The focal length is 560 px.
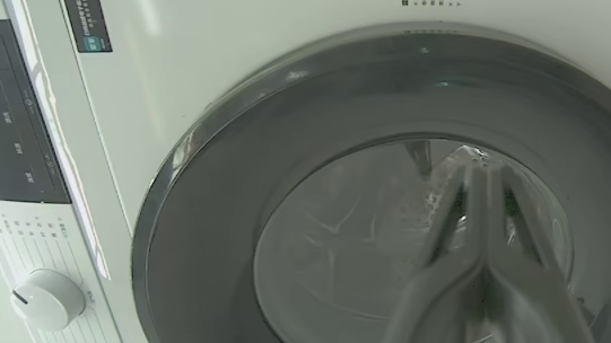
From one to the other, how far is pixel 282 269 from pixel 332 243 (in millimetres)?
49

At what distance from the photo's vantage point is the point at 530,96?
0.382m

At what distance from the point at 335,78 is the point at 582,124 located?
0.187 metres

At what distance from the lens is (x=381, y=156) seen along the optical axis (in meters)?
0.475

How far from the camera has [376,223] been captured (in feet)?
1.721

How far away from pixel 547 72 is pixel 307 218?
0.788ft

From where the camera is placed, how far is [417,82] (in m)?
0.386

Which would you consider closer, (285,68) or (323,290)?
(285,68)

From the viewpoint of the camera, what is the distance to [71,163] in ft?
1.580

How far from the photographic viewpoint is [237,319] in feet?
1.697

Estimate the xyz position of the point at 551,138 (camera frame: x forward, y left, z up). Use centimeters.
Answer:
(40.4, -18.8, 2.7)

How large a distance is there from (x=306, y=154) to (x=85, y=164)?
170 mm

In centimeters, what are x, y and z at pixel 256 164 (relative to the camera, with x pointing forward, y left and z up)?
(43.6, 3.4, 0.6)

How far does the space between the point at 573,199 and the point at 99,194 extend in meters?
0.383

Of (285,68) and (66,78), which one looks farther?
(66,78)

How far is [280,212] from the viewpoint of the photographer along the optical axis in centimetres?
47.9

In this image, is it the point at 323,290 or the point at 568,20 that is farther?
the point at 323,290

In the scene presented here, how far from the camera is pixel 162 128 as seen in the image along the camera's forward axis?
0.458 metres

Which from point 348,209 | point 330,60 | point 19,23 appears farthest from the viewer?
point 348,209

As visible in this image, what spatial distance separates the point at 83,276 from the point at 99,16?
22.8cm

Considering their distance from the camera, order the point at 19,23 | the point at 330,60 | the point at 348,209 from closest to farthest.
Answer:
the point at 330,60 < the point at 19,23 < the point at 348,209

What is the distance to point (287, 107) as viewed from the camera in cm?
40.5

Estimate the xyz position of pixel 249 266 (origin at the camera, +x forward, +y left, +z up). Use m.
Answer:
(0.497, 0.045, -0.080)
